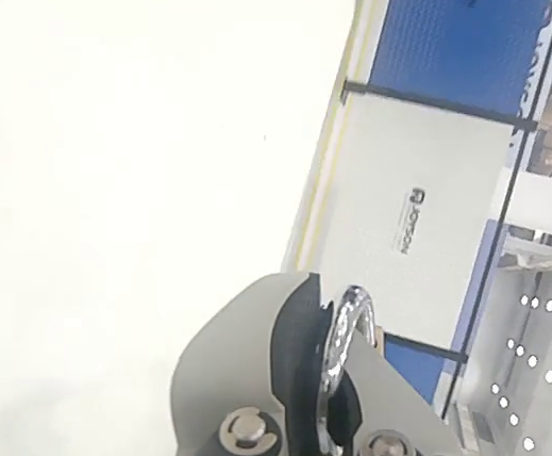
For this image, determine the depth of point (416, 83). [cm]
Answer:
Looks like 331.1 cm.
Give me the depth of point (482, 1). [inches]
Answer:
Maybe 126.8 in.
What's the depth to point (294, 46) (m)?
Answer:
Roughly 0.570 m.
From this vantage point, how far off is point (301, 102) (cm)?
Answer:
Looks like 64.1 cm.
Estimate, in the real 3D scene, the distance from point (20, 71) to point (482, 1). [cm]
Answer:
Around 351.0 cm.
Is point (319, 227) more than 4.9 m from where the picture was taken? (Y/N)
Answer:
N
